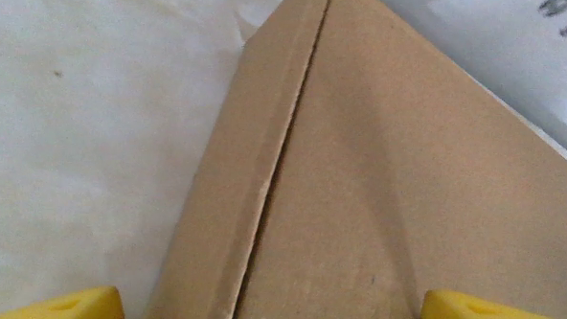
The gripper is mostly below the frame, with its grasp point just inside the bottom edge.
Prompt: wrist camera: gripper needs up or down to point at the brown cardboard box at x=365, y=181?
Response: Up

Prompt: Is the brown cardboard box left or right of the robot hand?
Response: Right

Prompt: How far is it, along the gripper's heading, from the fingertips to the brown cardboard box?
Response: Roughly 1.5 cm

